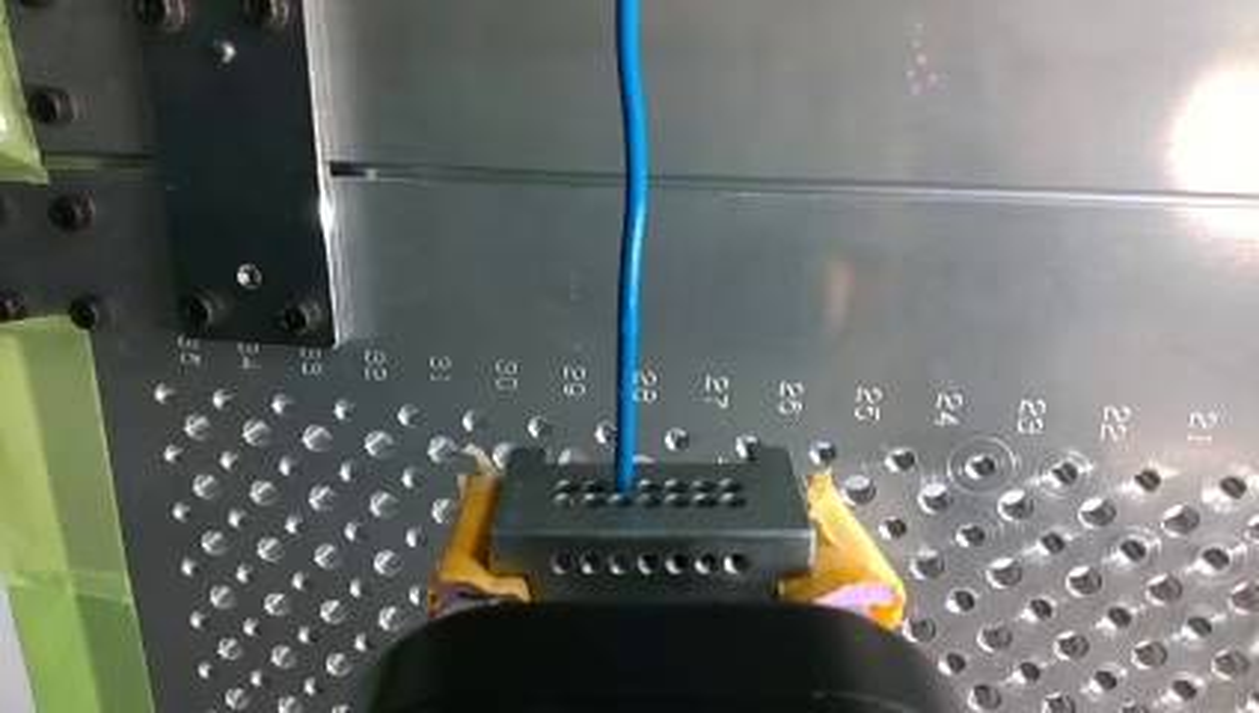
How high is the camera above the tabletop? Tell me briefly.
It's 23.0 centimeters up.
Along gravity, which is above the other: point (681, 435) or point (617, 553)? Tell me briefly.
Point (617, 553) is higher.
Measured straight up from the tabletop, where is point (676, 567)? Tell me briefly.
Its height is 13.2 centimeters.
